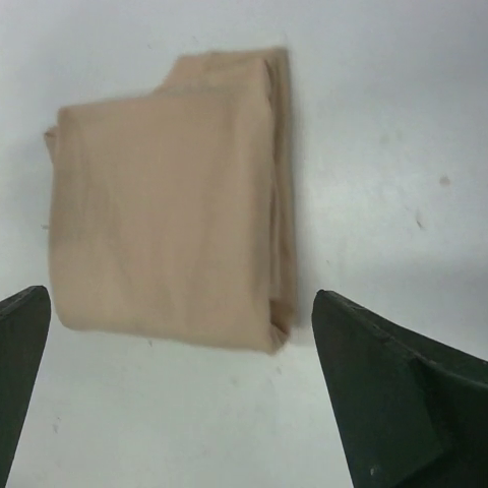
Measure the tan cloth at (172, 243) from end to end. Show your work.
Actual span ≈ 22.1 cm
Edge pixels: (167, 77), (175, 339)
Span in the image = √((175 - 167)² + (339 - 77)²) = 262 px
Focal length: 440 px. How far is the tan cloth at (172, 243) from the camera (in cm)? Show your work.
Distance = focal length × actual span / span in the image = 440 × 22.1 / 262 = 37.1 cm
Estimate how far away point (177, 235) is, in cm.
34.1
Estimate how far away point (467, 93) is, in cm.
25.8
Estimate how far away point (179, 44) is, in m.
0.373
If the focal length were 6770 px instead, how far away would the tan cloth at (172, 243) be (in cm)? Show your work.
Distance = focal length × actual span / span in the image = 6770 × 22.1 / 262 = 571.1 cm
